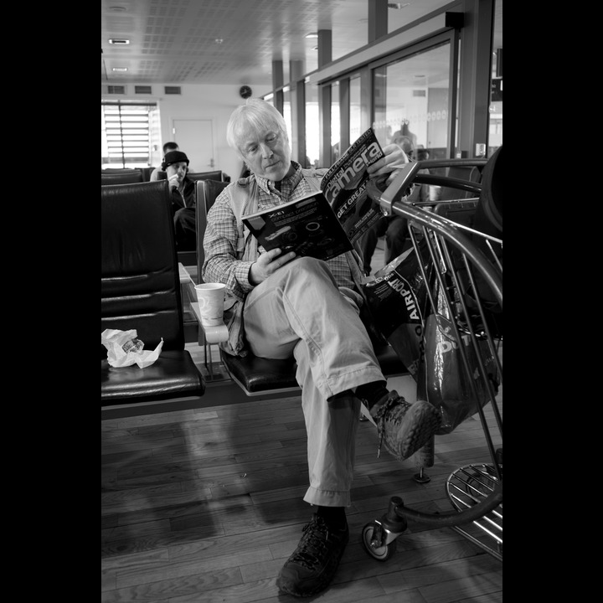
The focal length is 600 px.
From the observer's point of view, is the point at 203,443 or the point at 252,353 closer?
the point at 252,353

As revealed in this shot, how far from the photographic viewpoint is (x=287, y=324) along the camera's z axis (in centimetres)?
167

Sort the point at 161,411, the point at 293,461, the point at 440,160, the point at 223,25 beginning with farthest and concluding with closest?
the point at 223,25, the point at 293,461, the point at 161,411, the point at 440,160

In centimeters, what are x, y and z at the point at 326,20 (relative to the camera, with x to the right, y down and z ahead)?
(36, -405, 865)

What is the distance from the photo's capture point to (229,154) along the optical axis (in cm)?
1639

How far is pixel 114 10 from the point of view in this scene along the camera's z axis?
8.09 m

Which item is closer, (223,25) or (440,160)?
(440,160)

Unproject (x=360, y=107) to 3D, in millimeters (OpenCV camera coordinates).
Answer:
(796, -2612, 8086)

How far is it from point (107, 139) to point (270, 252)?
50.4ft

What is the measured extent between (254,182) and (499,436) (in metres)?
1.31

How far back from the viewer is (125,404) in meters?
1.64

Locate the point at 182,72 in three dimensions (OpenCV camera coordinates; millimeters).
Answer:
(-2658, -5138, 13461)

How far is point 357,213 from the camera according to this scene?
5.98 ft

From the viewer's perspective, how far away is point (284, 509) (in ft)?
5.84

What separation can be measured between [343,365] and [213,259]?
0.70 metres

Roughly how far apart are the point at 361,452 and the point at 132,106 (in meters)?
15.2

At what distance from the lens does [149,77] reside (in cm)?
1424

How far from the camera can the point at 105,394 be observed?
1.60 meters

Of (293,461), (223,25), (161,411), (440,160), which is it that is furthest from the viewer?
(223,25)

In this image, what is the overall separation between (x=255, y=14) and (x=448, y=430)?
8.15 meters

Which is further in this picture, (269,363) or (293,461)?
(293,461)

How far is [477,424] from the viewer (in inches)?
94.0

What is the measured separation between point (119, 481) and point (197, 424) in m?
0.51
